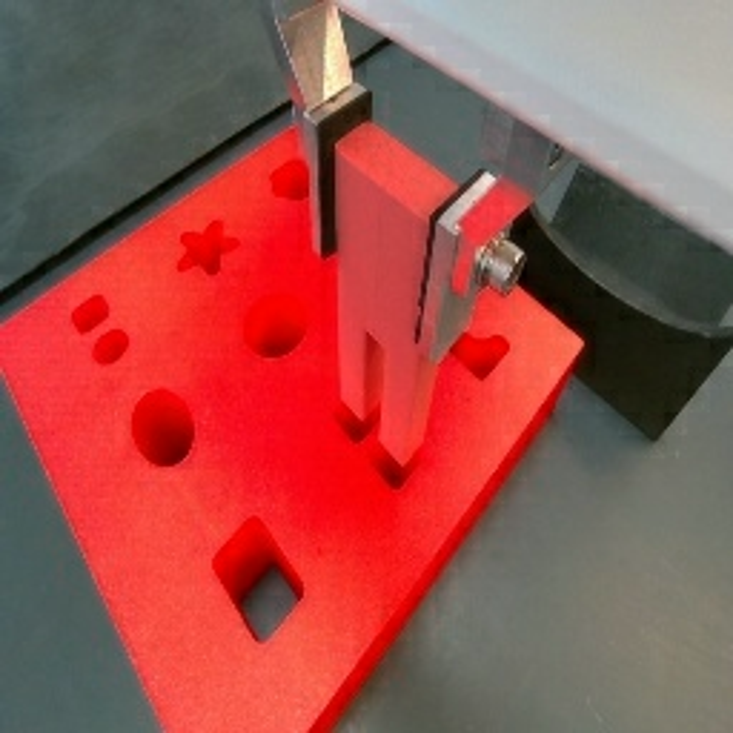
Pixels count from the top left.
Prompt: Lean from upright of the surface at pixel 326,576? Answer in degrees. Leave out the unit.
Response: 89

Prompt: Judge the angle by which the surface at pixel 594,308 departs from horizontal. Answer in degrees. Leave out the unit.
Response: 90

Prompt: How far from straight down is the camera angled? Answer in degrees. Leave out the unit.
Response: 37

